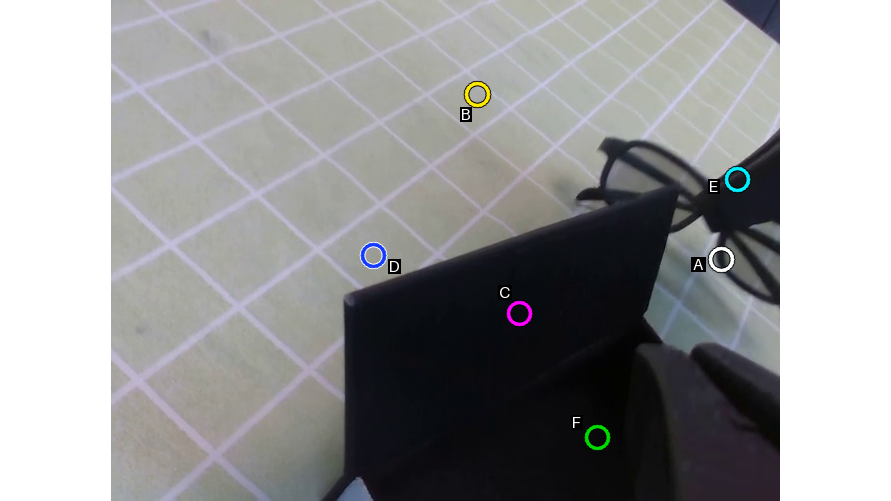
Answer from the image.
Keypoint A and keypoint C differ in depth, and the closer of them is keypoint C.
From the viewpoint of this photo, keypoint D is 29.9 cm away.
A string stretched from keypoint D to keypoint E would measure 19.9 cm.
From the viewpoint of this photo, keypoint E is 34.0 cm away.
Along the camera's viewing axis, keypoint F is 28.1 cm out.
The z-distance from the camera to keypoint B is 40.5 cm.
